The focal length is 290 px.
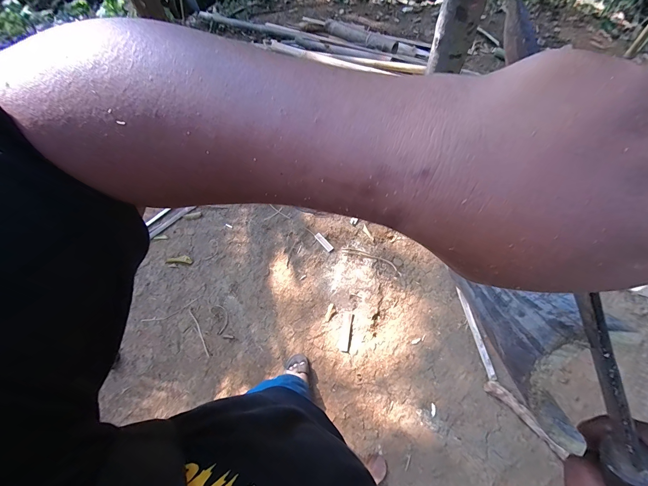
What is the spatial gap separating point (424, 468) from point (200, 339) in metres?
1.082

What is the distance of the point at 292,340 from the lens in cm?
135.8

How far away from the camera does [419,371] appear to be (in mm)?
1267

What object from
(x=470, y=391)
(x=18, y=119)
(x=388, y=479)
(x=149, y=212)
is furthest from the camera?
(x=149, y=212)

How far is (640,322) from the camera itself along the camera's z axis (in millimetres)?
1349

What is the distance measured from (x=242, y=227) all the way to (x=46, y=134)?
1574mm

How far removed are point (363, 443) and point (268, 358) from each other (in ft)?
1.704

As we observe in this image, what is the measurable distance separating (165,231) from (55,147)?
5.652 ft

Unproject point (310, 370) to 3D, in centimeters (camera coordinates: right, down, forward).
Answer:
(-5.7, 55.2, 127.5)

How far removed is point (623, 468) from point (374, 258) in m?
1.357

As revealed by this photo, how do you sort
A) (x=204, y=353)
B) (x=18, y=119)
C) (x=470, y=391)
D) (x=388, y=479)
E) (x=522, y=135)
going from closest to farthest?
(x=522, y=135) < (x=18, y=119) < (x=388, y=479) < (x=470, y=391) < (x=204, y=353)

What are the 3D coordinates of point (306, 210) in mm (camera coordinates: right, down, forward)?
(-98, -185, 1682)

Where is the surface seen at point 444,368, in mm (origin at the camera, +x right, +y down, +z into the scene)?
(517, 541, 1266)

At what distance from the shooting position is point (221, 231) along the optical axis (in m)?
1.643

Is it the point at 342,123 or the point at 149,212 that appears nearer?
the point at 342,123

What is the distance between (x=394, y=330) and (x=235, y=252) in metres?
0.910

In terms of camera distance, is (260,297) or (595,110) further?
(260,297)

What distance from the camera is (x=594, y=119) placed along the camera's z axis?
98mm

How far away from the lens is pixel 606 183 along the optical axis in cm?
9.7

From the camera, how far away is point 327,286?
4.817ft

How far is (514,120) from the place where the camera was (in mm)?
100

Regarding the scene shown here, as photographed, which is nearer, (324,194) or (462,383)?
(324,194)

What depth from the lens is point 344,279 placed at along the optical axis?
1.480 m
